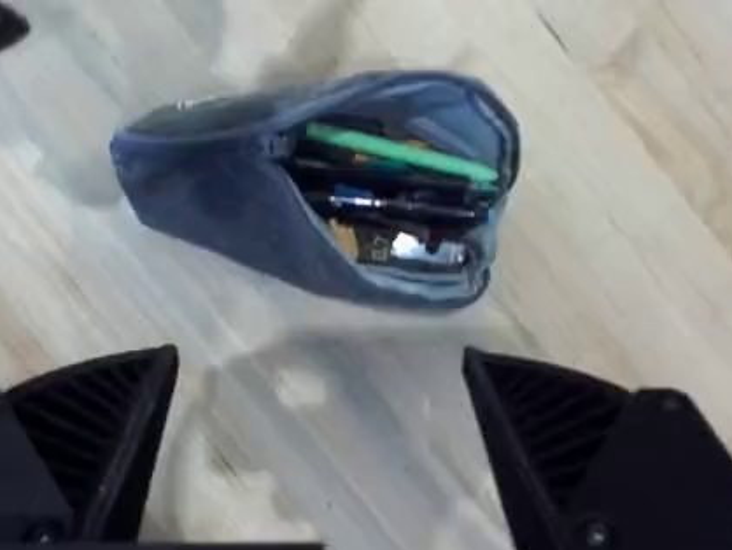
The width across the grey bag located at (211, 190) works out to 11.7 cm.
